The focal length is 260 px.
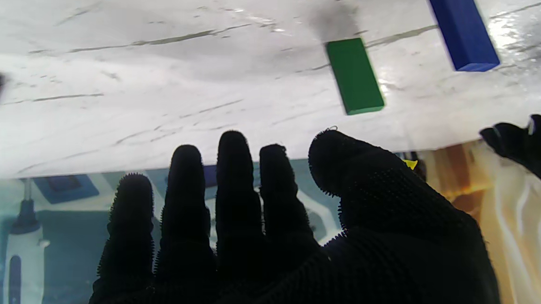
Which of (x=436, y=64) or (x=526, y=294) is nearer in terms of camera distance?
(x=436, y=64)

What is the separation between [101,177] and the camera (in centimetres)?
53.2

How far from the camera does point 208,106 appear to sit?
20.1 centimetres

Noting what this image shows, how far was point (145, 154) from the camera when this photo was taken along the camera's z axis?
0.305 metres

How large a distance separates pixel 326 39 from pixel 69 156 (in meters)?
0.279

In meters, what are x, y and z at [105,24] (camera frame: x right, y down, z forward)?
(-0.068, -0.053, 0.101)

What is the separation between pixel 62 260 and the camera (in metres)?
0.435

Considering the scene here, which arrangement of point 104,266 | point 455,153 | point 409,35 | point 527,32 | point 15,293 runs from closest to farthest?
point 104,266
point 409,35
point 527,32
point 15,293
point 455,153

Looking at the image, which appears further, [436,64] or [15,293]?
[15,293]

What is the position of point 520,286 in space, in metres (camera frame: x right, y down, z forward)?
(1.163, 0.624, 1.257)

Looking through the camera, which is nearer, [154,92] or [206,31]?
[206,31]

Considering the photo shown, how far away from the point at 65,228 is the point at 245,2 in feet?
1.803

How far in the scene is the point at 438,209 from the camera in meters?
0.060

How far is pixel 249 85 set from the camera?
7.07 inches

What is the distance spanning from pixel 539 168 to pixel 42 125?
37.0 cm

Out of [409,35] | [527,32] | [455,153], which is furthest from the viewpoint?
[455,153]

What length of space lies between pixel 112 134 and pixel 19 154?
9.7 cm

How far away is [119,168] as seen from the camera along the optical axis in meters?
0.353

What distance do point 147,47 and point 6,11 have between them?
0.051 metres

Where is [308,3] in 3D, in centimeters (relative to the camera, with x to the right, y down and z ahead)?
(1.7, -6.6, 11.4)

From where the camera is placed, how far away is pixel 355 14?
0.128m

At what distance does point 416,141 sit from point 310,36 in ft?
1.813

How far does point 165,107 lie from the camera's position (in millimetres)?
188
